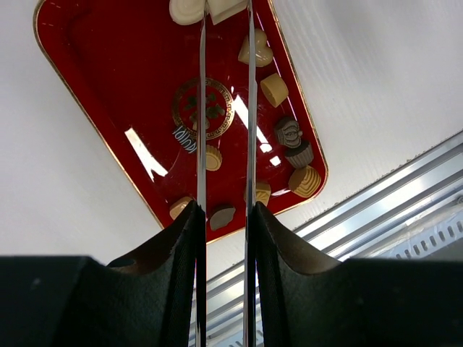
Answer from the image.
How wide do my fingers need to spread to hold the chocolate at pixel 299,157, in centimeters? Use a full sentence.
The width across the chocolate at pixel 299,157 works out to 2.3 cm.
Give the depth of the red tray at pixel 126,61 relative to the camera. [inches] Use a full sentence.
The z-distance from the camera to the red tray at pixel 126,61 is 9.1 in.
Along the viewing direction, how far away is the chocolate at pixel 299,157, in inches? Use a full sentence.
In this image, the depth of the chocolate at pixel 299,157 is roughly 10.1 in.
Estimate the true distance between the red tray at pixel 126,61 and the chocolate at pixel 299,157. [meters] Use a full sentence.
The real-world distance between the red tray at pixel 126,61 and the chocolate at pixel 299,157 is approximately 0.169 m.
